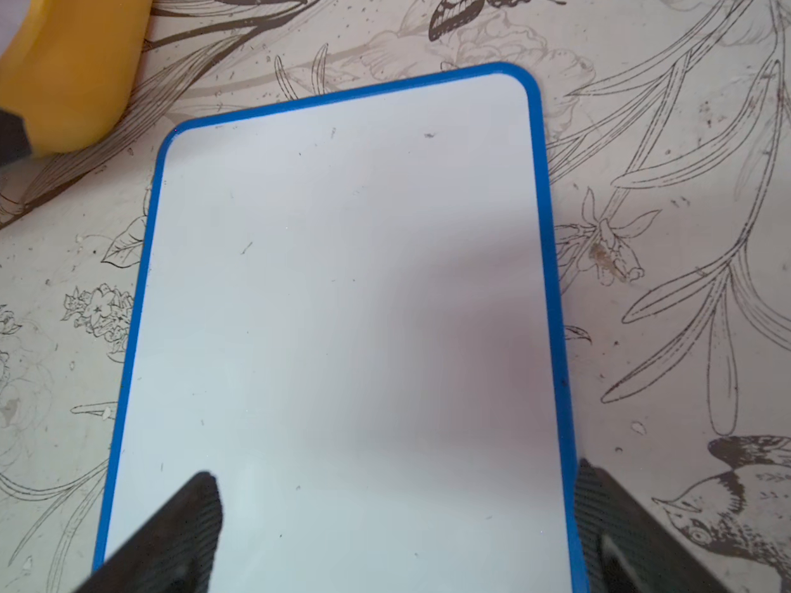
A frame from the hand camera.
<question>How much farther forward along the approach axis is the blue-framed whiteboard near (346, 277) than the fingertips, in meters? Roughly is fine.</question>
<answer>0.11 meters.</answer>
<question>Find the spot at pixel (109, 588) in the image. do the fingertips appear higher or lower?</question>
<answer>Higher.</answer>
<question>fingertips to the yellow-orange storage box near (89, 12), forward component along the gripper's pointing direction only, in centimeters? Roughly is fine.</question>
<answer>19 centimeters.</answer>
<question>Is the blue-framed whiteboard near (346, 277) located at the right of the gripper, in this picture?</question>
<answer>No.</answer>
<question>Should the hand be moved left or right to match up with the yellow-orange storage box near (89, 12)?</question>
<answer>Left.</answer>
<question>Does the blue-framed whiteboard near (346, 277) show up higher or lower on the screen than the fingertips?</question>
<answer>Higher.</answer>
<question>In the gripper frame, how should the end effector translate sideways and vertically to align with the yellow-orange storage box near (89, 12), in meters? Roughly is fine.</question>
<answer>0.17 meters left / 0.09 meters up.</answer>
